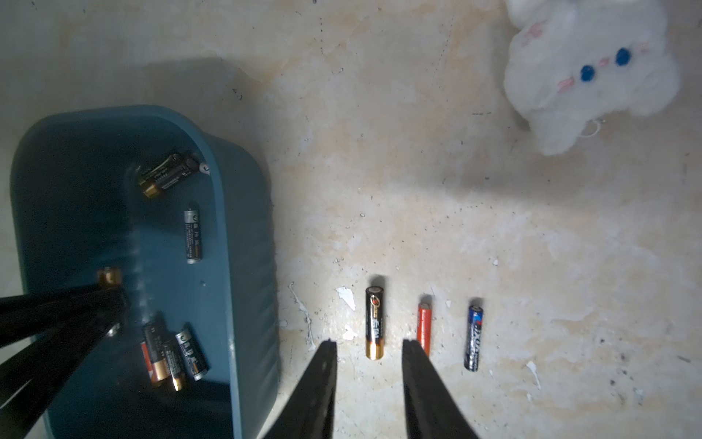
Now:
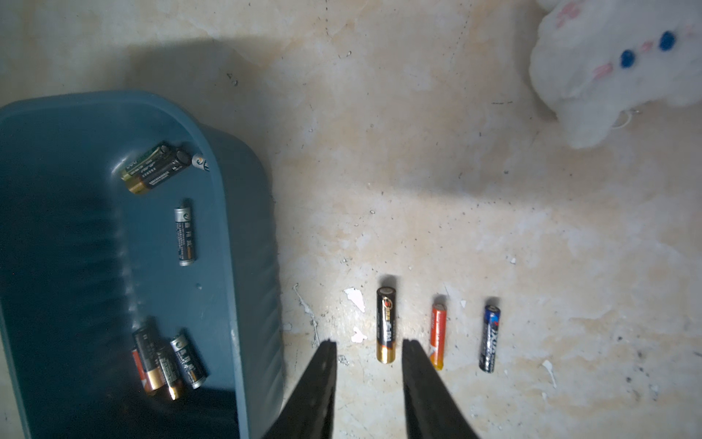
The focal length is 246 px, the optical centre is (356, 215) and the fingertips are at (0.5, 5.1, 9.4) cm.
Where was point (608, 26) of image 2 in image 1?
[568, 44]
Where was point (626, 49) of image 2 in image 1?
[585, 65]
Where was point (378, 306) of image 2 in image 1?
[367, 304]
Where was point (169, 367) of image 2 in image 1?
[174, 359]
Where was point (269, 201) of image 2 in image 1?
[268, 204]
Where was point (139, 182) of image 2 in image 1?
[153, 186]
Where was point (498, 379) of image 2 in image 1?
[484, 379]
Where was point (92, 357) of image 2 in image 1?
[105, 348]
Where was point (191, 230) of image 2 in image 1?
[198, 231]
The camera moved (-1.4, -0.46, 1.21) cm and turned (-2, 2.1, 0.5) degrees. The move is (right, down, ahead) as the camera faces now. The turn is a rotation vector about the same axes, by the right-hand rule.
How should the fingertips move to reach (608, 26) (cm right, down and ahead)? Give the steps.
Match in image 1: (568, 44)
Lens distortion: small
Corrected for the turn = (568, 44) rotated by (2, -2.1, -0.5) degrees = (556, 35)
Disparity in x = 556 − 608 = -52 px
Pixels from centre = 556 − 356 = 200 px
Depth = (focal length × move right − pixels from centre × move ahead) ÷ disparity = (246 × (-1.4) − 200 × 1.21) ÷ (-52) = (-344.4 − 242) ÷ (-52) = -586.4 ÷ (-52) = 11.3 cm
Right of the camera ≈ 11.6 cm
Down from the camera ≈ -8.1 cm
Offset = (right, down, depth) − fingertips = (11.6, -8.1, 11.3) − (0.5, 5.1, 9.4) = (11.1, -13.2, 1.9) cm
Would the fingertips close on that exact spot? no
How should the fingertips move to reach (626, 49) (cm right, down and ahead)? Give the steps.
Match in image 1: (585, 65)
Lens distortion: small
Corrected for the turn = (585, 65) rotated by (2, -2.1, -0.5) degrees = (572, 56)
Disparity in x = 572 − 626 = -54 px
Pixels from centre = 572 − 356 = 216 px
Depth = (focal length × move right − pixels from centre × move ahead) ÷ disparity = (246 × (-1.4) − 216 × 1.21) ÷ (-54) = (-344.4 − 261.36) ÷ (-54) = -605.76 ÷ (-54) = 11.2 cm
Right of the camera ≈ 12.3 cm
Down from the camera ≈ -7.1 cm
Offset = (right, down, depth) − fingertips = (12.3, -7.1, 11.2) − (0.5, 5.1, 9.4) = (11.8, -12.2, 1.8) cm
Would the fingertips close on that exact spot? no
